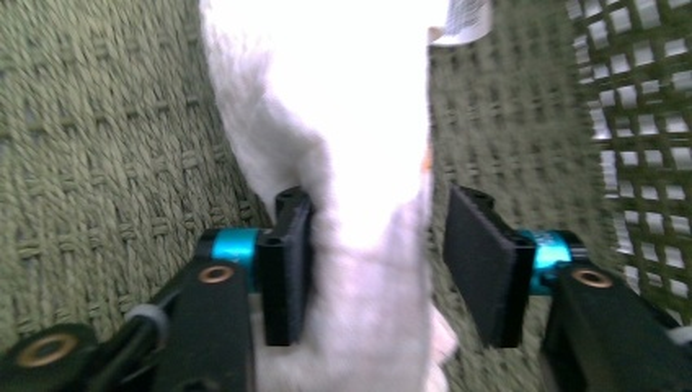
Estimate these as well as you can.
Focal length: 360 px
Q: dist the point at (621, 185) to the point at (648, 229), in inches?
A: They're about 0.8 in apart.
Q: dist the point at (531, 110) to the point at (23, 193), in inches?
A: They're about 7.8 in apart.
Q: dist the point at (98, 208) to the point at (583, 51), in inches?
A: They're about 8.1 in apart.
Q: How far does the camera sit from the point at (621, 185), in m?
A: Maybe 0.153 m.
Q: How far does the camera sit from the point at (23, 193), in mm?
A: I'd say 122 mm.
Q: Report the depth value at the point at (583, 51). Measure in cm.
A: It's roughly 15.4 cm from the lens.
